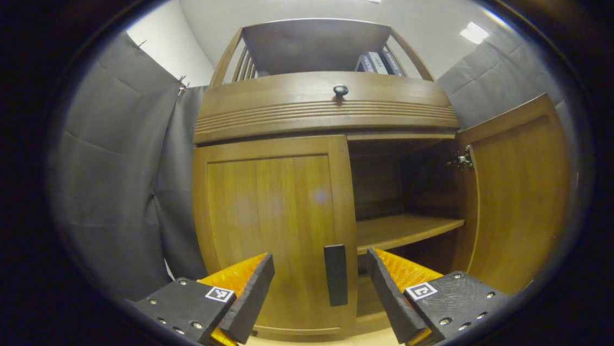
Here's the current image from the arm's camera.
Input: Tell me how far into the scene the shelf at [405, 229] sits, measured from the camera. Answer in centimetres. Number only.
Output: 36.2
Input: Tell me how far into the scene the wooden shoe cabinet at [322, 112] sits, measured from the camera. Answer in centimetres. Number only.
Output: 29.7
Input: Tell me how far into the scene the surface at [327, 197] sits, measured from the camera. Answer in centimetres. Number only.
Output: 28.7
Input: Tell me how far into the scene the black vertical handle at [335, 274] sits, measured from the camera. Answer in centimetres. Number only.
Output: 25.2
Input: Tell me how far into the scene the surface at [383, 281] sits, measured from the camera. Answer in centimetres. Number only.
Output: 8.7
